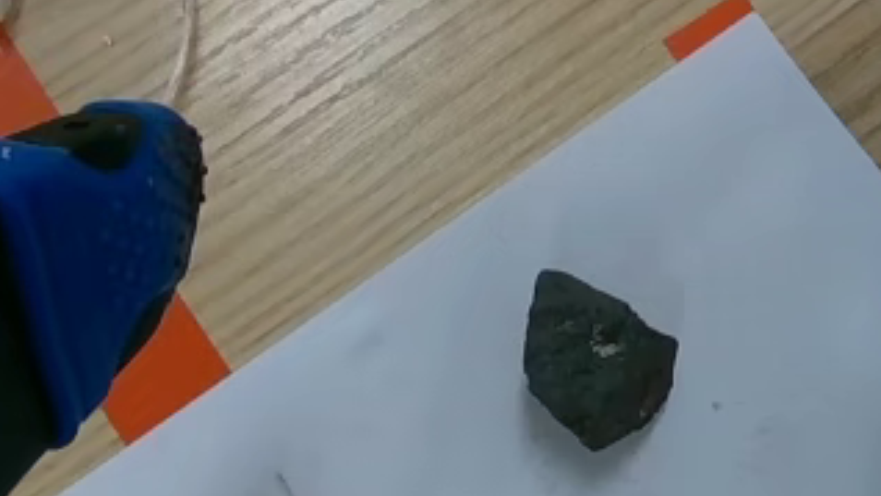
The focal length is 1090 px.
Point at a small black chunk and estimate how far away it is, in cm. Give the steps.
Location: (597, 361)
Edge pixels: (530, 320), (656, 411)
Size in pixels = sqrt((656 - 530)^2 + (411 - 320)^2) = 155 px
Actual size: about 2.6 cm
Depth = focal length * actual size / size in pixels = 1090 * 2.6 / 155 = 18.3 cm
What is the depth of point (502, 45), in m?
0.200
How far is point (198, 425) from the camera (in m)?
0.177
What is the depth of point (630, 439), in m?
0.184
